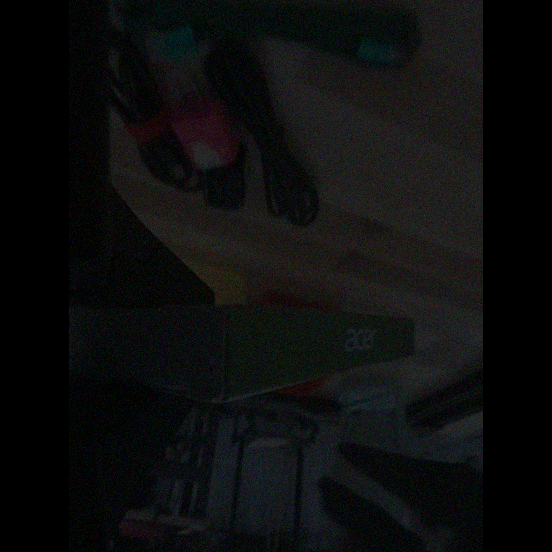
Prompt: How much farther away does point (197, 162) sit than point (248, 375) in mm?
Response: 226

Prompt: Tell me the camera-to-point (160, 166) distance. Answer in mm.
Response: 329

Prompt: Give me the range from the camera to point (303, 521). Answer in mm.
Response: 3221

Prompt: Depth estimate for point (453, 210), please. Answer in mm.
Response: 364

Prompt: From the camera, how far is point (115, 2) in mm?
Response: 243

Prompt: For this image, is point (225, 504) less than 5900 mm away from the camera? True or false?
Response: true

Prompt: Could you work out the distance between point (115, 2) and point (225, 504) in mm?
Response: 3378

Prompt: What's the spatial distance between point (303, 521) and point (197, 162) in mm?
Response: 3511

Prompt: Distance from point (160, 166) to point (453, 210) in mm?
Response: 238

